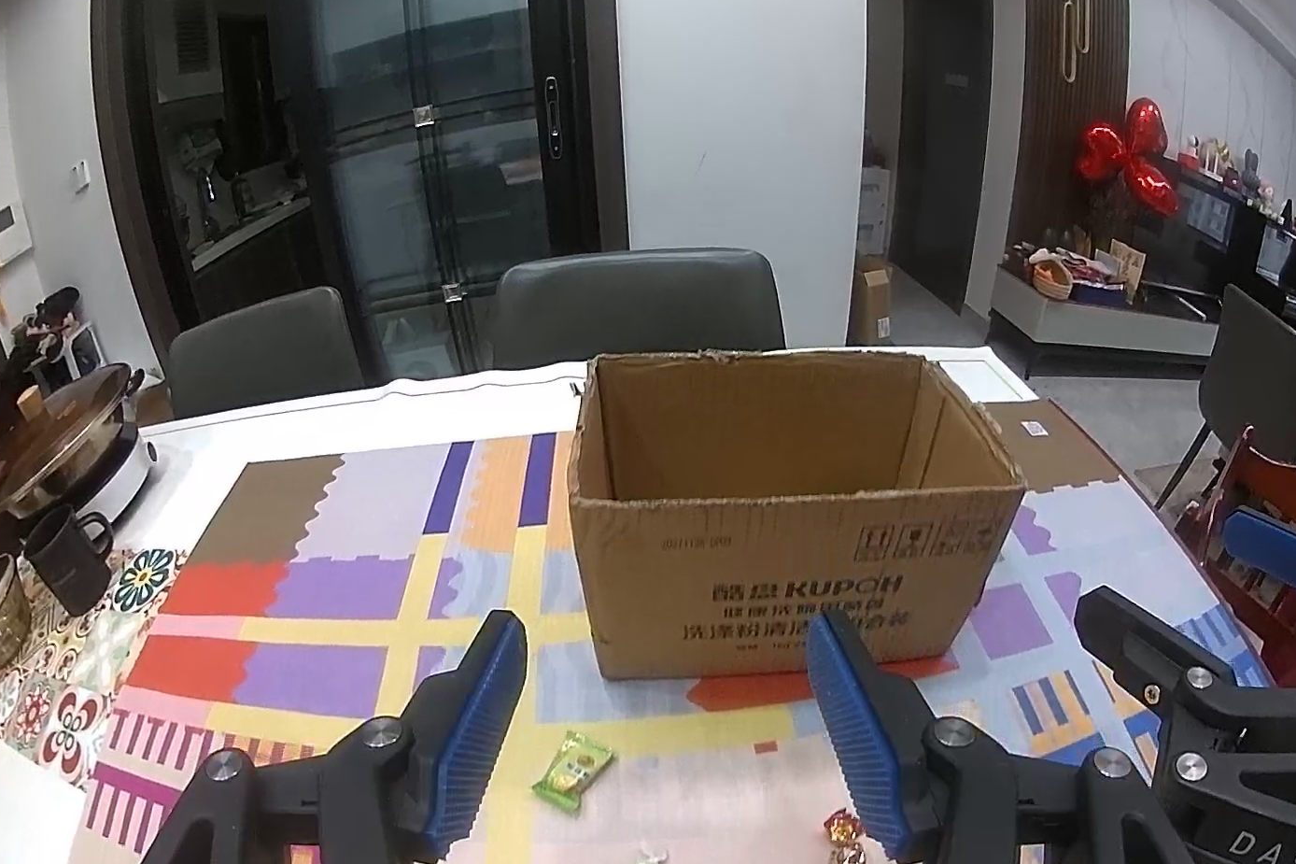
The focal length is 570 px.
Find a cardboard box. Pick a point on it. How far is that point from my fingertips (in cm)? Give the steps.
Where the fingertips would meet: at (665, 625), depth ≈ 13.1 cm
Cardboard box: at (701, 542), depth ≈ 26.9 cm
Ahead = object depth - fingertip depth = 26.9 - 13.1 = 13.8 cm
Right of the fingertips ≈ 1.7 cm
Down from the fingertips ≈ -0.3 cm
Total distance = sqrt(ahead^2 + right^2 + down^2) = sqrt(13.8^2 + 1.7^2 + (-0.3)^2) = 13.9 cm
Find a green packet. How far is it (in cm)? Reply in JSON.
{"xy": [582, 761], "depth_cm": 29.8}
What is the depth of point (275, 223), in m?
1.942
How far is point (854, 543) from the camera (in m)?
0.270
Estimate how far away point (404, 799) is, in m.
0.067
